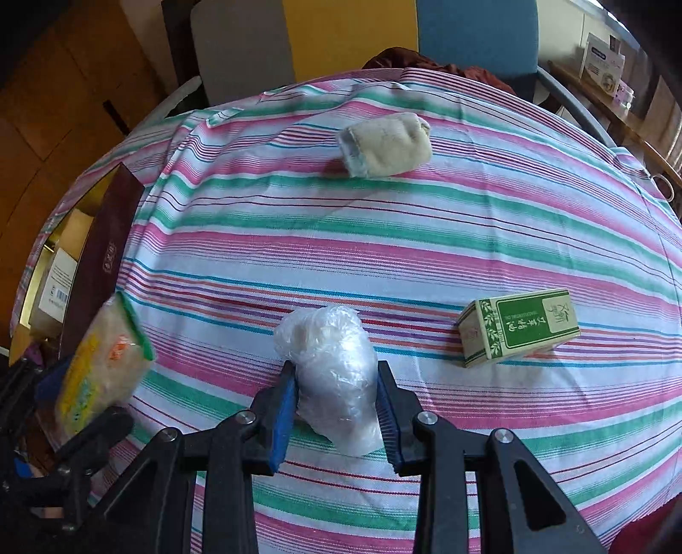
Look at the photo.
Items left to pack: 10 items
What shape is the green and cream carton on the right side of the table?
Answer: A rectangular box
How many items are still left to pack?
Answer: There are 10 items left to pack.
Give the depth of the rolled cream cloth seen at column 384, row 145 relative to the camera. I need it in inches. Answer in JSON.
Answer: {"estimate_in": 6.4}
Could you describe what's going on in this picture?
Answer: A black gripper reaches over a table with a striped cloth, with a crumpled clear plastic bundle between its jaws. A rolled cream cloth, a small green carton, and an open dark box with packages are also on the table. A chair with gray, yellow and blue panels stands behind it.
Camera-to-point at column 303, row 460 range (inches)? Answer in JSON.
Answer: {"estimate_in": 4.8}
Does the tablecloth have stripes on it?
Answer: Yes, it does.
